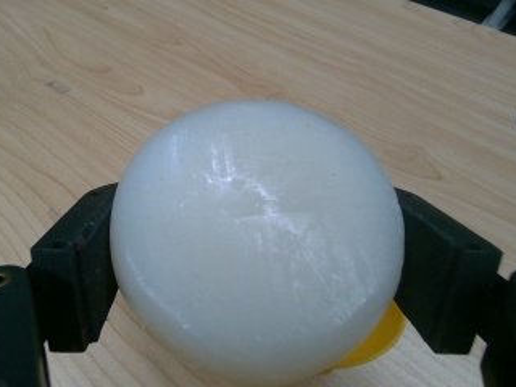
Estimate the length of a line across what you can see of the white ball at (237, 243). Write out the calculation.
Physical size ≈ 6.3 cm
Edges: (112, 243), (402, 243)
Apparent size = 402 - 112 = 290 px
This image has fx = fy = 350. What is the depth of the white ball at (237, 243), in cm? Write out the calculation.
Distance = focal length * physical size / apparent size = 350 * 6.3 / 290 = 7.6 cm
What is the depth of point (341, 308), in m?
0.07
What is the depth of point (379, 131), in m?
0.25
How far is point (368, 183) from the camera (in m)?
0.08
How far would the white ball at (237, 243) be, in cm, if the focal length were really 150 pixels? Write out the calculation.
Distance = focal length * physical size / apparent size = 150 * 6.3 / 290 = 3.3 cm
